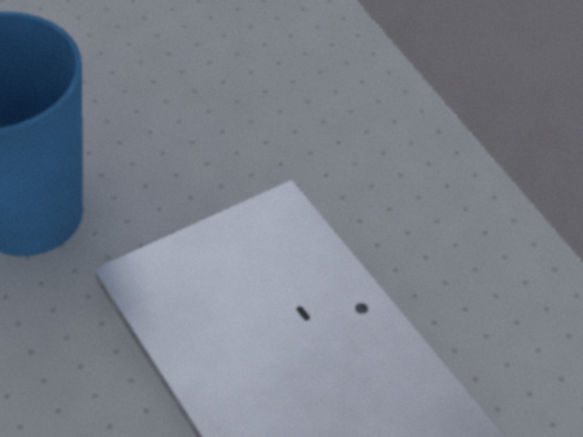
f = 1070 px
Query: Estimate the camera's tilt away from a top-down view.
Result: roughly 40 degrees
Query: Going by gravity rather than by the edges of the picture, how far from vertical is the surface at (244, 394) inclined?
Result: roughly 90 degrees
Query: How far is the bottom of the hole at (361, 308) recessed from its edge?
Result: roughly 0.6 centimetres
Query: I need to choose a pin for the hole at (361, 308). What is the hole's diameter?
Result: roughly 0.7 centimetres
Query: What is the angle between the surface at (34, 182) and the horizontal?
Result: roughly 83 degrees
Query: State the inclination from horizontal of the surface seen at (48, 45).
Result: roughly 83 degrees
